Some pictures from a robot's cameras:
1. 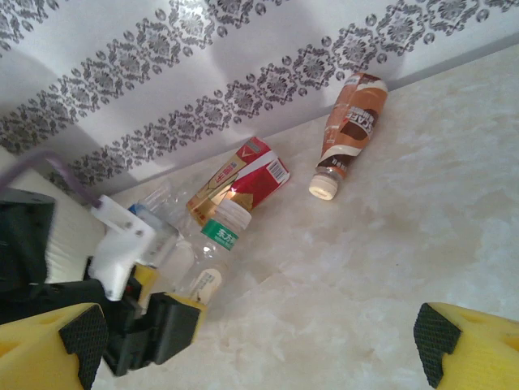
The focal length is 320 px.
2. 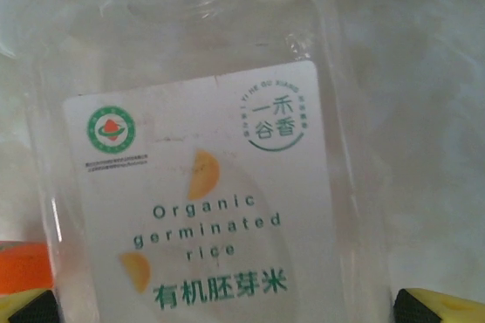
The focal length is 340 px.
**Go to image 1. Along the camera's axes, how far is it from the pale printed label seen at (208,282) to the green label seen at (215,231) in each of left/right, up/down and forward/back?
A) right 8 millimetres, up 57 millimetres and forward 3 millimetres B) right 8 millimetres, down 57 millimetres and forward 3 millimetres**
A

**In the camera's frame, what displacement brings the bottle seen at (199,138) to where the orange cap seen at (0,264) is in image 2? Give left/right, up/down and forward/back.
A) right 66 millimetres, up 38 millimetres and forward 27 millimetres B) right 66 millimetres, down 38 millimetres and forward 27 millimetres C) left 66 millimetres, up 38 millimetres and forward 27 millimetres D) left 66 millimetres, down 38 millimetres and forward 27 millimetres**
D

